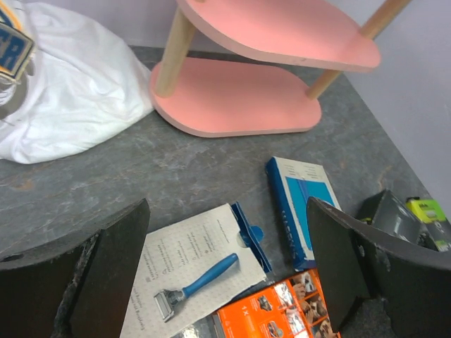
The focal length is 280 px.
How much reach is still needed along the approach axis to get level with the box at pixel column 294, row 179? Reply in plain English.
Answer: The approach-axis offset between the TCP and the box at pixel column 294, row 179 is 21.0 cm.
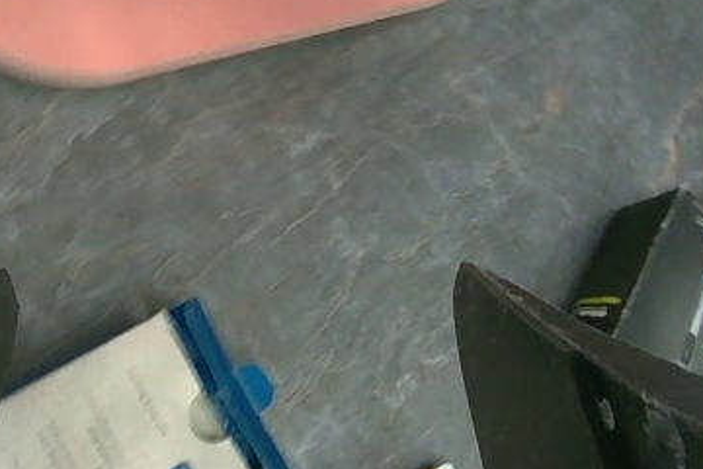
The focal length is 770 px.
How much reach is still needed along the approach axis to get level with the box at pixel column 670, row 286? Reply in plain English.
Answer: The approach-axis offset between the TCP and the box at pixel column 670, row 286 is 17.0 cm.
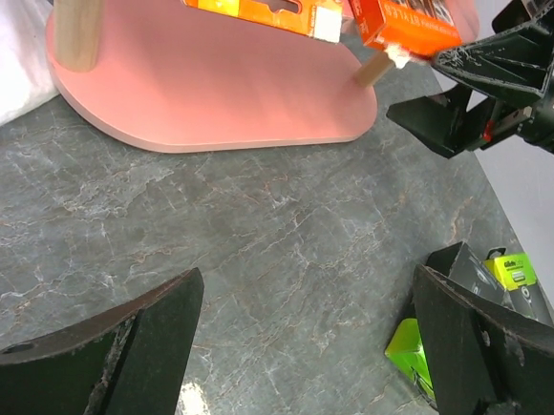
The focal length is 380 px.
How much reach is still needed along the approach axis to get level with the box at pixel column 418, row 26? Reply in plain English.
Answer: The approach-axis offset between the TCP and the box at pixel column 418, row 26 is 19.9 cm.
